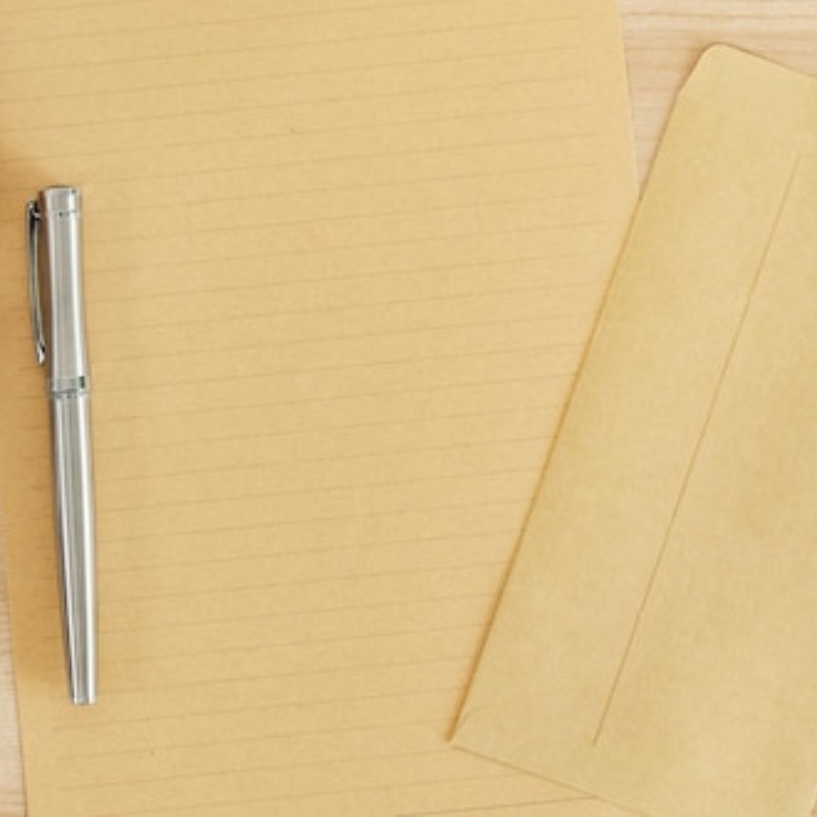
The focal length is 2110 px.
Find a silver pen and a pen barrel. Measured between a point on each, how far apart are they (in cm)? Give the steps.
Silver pen: at (68, 419), depth: about 55.9 cm
Pen barrel: at (75, 540), depth: about 55.8 cm
Gap in the image plane: about 3.2 cm
Depth gap = 55.9 - 55.8 = 0.1 cm
Straight-line distance = sqrt(gap in the image plane^2 + depth gap^2) = sqrt(3.2^2 + 0.1^2) = 3.2 cm
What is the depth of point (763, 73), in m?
0.571
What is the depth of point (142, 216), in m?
0.570
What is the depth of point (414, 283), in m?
0.572
